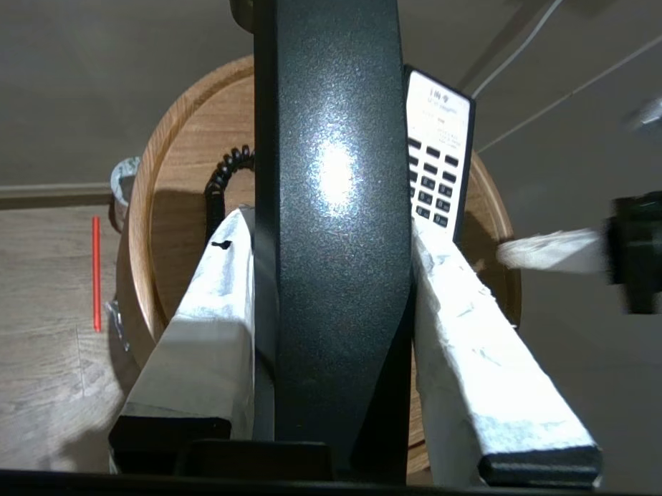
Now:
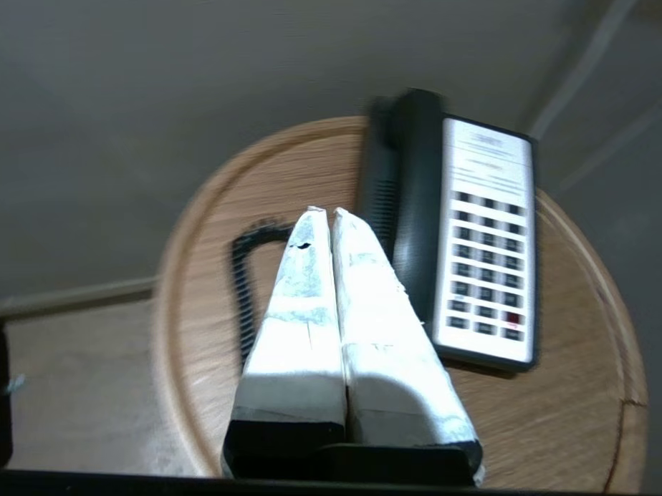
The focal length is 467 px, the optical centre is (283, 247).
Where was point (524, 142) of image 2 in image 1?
[465, 102]
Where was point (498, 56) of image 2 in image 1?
[455, 19]
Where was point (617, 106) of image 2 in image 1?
[539, 85]
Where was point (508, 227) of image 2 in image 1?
[443, 174]
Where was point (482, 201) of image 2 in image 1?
[427, 149]
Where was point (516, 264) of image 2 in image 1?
[445, 207]
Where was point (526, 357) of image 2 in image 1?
hidden
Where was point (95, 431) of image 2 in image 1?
[15, 329]
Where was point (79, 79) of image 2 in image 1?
out of view
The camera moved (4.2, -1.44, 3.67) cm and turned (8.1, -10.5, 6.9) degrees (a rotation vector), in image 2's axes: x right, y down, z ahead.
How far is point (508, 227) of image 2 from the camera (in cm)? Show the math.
Same point in image 1: (443, 174)
Lens distortion: small
Without the rotation = (443, 174) rotated by (-8.1, 10.5, -6.9) degrees = (536, 212)
Parallax in x = 536 - 508 = 28 px
Pixels from centre = 536 - 283 = 253 px
Depth = (focal length * move right - pixels from centre * move ahead) / parallax = (467 * 4.2 - 253 * 3.67) / 28 = (1961.4 - 928.51) / 28 = 1032.89 / 28 = 36.9 cm
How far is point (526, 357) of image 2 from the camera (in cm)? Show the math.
Same point in image 1: hidden, so can't triangulate
Depth by eye ≈ 33.9 cm
